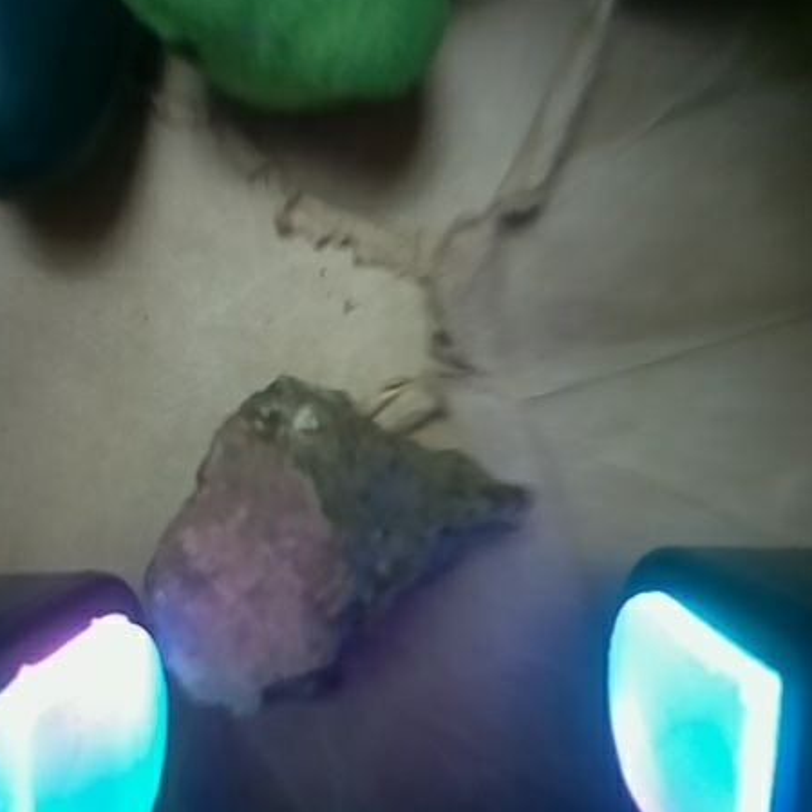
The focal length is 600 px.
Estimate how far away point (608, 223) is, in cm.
7.2
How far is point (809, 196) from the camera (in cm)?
7.0
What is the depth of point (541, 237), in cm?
7.3
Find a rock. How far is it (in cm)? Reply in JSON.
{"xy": [319, 514], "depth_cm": 5.3}
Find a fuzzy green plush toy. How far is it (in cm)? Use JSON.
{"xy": [286, 31], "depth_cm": 5.6}
